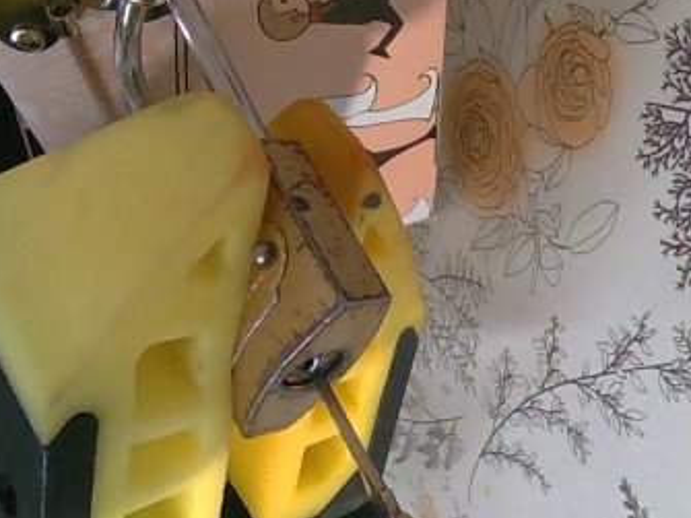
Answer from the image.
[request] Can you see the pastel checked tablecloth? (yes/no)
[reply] no
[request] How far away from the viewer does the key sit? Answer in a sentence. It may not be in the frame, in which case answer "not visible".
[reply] In camera coordinates, the key has a depth of 4.2 inches.
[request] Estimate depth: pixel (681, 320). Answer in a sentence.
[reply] From the look of it, pixel (681, 320) is 5.8 inches from the camera.
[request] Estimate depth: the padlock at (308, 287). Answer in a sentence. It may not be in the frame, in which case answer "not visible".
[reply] From the look of it, the padlock at (308, 287) is 3.6 inches from the camera.
